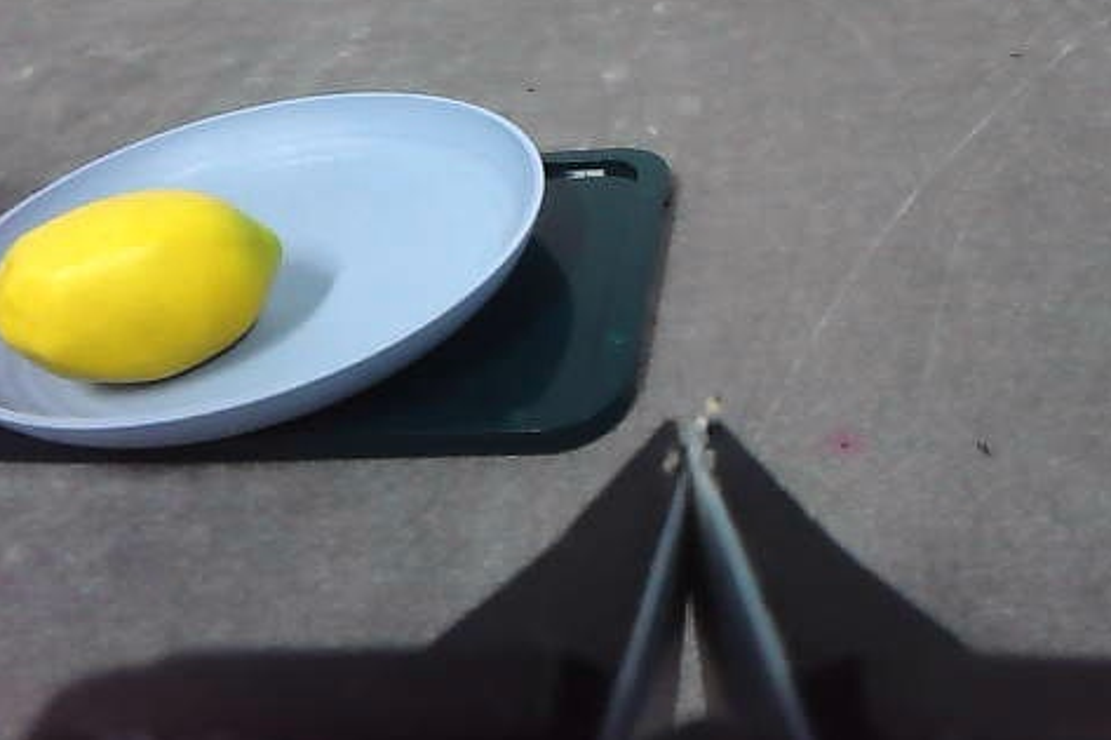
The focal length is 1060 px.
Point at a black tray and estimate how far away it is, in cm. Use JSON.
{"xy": [539, 374], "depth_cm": 32.2}
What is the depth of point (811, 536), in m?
0.098
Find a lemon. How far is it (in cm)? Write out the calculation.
Location: (137, 283)
Opposite edges: (132, 193), (132, 381)
Size in the image = 381 - 193 = 188 px
Physical size ≈ 5.7 cm
Depth = focal length · physical size / size in the image = 1060 · 5.7 / 188 = 32.1 cm
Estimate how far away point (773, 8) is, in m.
0.559
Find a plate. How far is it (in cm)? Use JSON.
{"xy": [398, 198], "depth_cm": 40.7}
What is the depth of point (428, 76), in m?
0.530
